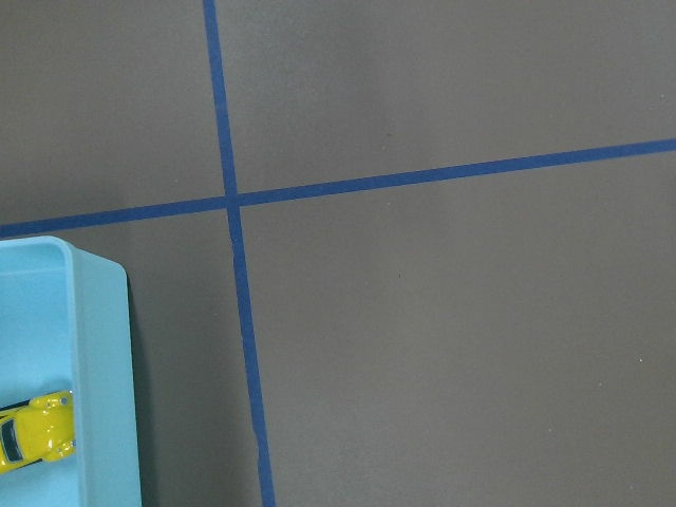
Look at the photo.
camera depth of the surface at [326, 303]:
39.0 centimeters.
depth to the surface at [599, 279]:
39.9 centimeters.
lens-to-surface at [12, 349] distance:
37.5 centimeters.
range to the surface at [251, 331]:
38.7 centimeters.
